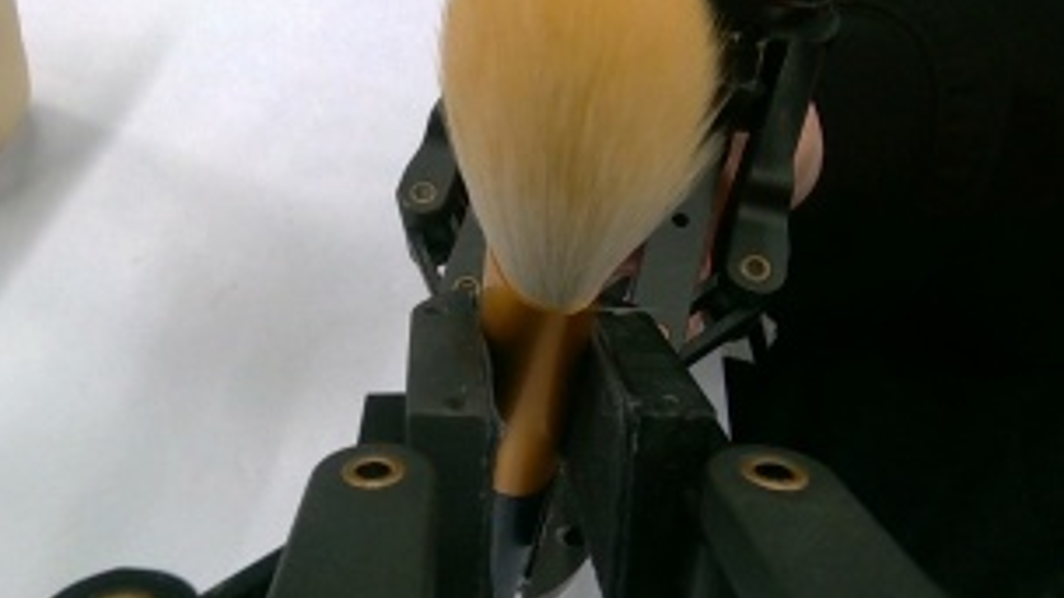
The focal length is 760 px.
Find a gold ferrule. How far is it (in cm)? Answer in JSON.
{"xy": [530, 403], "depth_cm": 10.3}
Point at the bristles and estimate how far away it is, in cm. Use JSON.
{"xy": [575, 103], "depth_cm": 7.4}
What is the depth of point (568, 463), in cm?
10.6
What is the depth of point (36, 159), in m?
0.289
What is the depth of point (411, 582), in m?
0.061
